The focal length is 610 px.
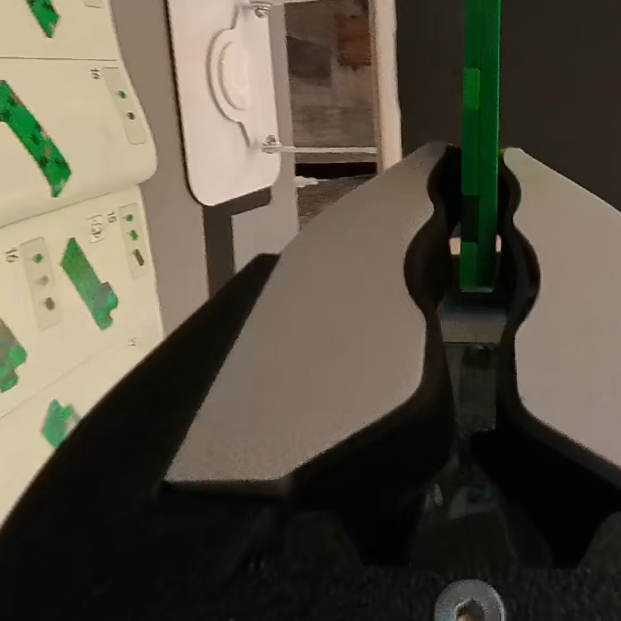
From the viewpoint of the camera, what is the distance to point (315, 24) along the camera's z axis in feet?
7.920

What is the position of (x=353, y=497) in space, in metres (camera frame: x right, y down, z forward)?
(0.006, 0.020, 0.073)

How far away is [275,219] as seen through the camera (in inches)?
27.35

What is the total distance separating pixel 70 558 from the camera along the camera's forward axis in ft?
0.230

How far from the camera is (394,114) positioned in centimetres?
50.4

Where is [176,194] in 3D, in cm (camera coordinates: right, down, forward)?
(-10.2, -10.3, 53.4)

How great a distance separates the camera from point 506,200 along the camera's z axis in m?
0.106

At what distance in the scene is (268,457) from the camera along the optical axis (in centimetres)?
7.3

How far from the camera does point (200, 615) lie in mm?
59

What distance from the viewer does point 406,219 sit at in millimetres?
100

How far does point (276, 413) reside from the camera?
77mm
